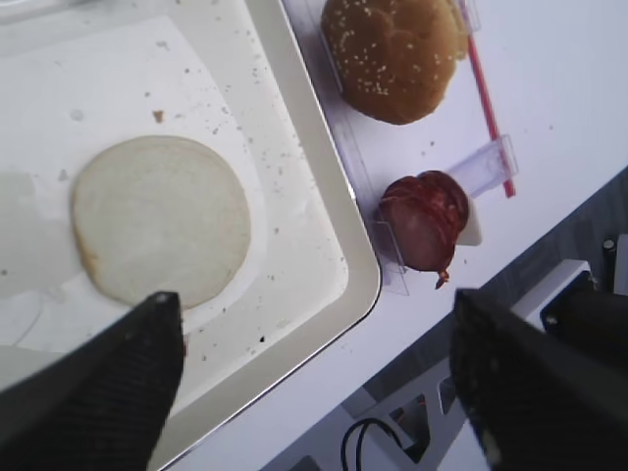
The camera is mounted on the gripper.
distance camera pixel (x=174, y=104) I'd say 26.7 centimeters.
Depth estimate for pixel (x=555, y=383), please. About 7.6 centimeters from the camera.
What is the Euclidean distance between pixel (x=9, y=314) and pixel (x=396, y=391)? Roughly 37.7 centimeters.
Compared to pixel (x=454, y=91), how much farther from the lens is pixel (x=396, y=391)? by 10.8 centimeters
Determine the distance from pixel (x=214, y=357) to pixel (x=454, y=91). Somewhere around 27.1 centimeters.
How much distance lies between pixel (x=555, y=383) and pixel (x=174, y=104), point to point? That's roughly 24.0 centimeters.
